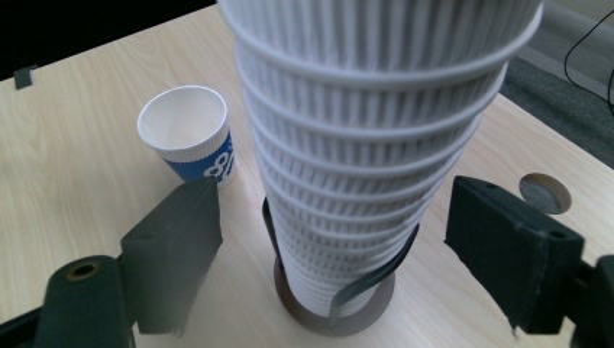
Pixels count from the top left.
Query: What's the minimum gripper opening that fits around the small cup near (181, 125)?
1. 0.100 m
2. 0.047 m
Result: 1. 0.100 m
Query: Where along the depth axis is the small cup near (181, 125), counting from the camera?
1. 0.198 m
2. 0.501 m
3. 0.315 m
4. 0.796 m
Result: 3. 0.315 m
